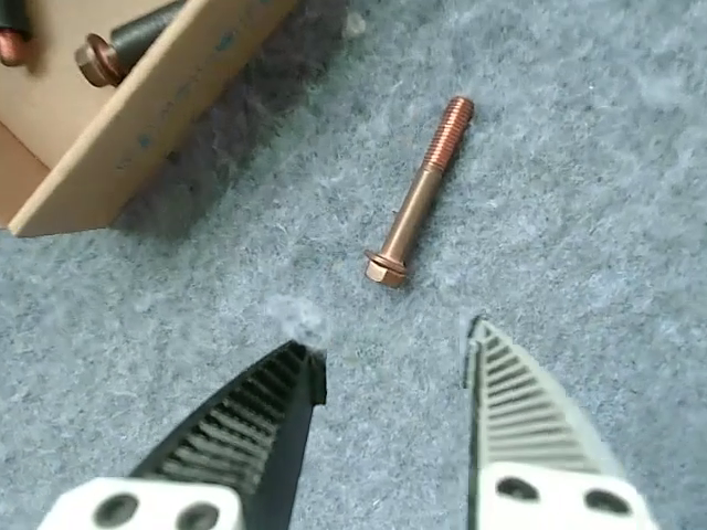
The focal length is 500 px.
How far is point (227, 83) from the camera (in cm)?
19.3
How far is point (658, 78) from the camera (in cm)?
17.6
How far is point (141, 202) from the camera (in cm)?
20.5
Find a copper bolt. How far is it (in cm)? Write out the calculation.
Pixel: (419, 192)
Endpoints: (379, 281), (457, 96)
Span in pixels = √((457 − 379)² + (281 − 96)²) = 201 px
Physical span ≈ 7.4 cm
Depth = focal length × physical span ÷ span in pixels = 500 × 7.4 ÷ 201 = 18.4 cm
